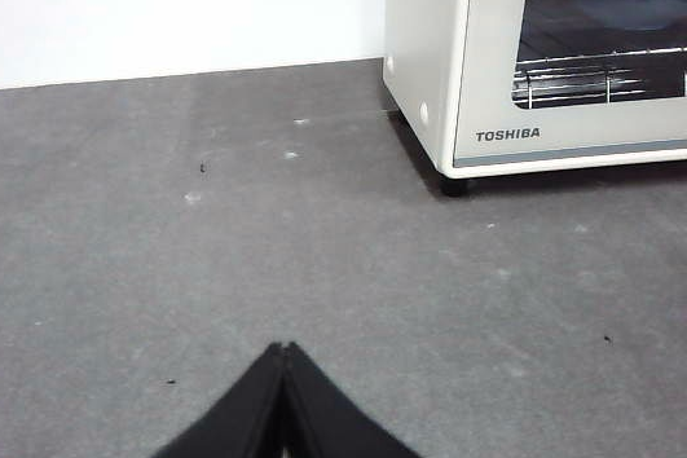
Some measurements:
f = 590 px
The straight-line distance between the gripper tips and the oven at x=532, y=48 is 0.307 metres.
